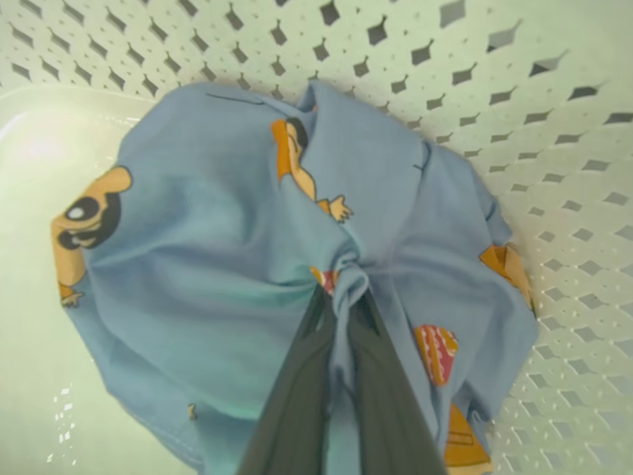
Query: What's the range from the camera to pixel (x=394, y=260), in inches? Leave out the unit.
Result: 4.3
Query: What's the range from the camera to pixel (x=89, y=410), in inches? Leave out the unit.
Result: 6.5
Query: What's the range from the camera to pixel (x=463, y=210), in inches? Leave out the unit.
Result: 4.4
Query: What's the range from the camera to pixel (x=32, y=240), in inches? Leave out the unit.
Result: 6.2
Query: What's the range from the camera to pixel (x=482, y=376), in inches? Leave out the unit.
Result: 4.8
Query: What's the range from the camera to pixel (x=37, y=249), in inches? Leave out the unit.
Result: 6.2
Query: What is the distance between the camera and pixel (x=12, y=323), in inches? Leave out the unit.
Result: 6.3
